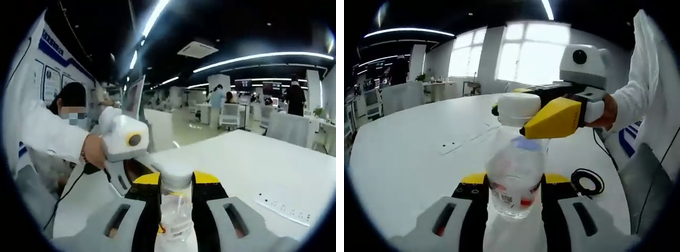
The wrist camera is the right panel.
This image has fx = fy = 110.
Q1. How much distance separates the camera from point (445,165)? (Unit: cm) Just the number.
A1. 22.4

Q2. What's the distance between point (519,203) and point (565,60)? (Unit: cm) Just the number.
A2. 19.6

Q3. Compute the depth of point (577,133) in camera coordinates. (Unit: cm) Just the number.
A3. 59.1

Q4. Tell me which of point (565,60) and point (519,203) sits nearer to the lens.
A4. point (519,203)

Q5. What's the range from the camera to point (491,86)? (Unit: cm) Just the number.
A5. 282.5

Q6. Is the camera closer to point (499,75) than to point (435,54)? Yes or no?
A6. yes

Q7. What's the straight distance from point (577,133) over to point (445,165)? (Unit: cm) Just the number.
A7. 66.8

